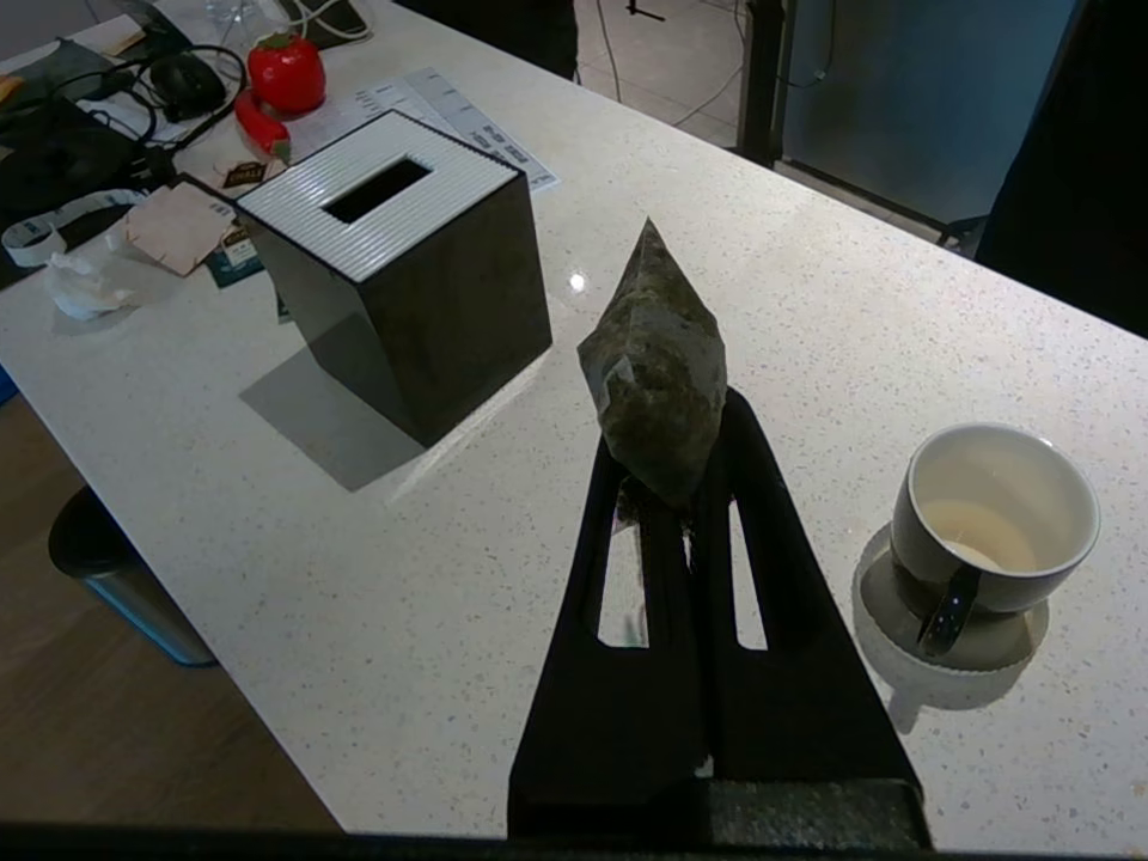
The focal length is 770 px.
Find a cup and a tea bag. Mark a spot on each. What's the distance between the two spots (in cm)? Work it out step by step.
Cup: at (997, 516), depth ≈ 41.1 cm
Tea bag: at (652, 348), depth ≈ 9.5 cm
Difference in the image plane ≈ 20.7 cm
Depth difference = 41.1 - 9.5 = 31.6 cm
Straight-line distance = √(difference in the image plane² + depth difference²) = √(20.7² + 31.6²) = 37.8 cm
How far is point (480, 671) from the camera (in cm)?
44.0
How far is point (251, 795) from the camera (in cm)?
122.7
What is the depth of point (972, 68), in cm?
145.3
